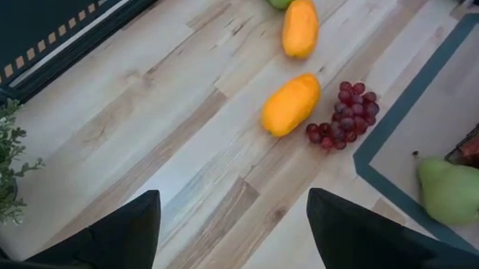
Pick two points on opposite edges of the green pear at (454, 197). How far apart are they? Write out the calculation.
True span ≈ 7.7 cm
Opposite edges: (448, 224), (463, 166)
Span in pixels = √((463 − 448)² + (224 − 166)²) = 60 px
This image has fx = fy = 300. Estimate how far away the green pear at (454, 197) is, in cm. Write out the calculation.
Distance = focal length × true span / span in pixels = 300 × 7.7 / 60 = 38.5 cm
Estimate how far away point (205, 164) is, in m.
0.437
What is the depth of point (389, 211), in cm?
42.3
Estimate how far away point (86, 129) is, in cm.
44.7
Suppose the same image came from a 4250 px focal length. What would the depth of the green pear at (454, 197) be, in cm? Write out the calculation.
Distance = focal length × true span / span in pixels = 4250 × 7.7 / 60 = 545.4 cm
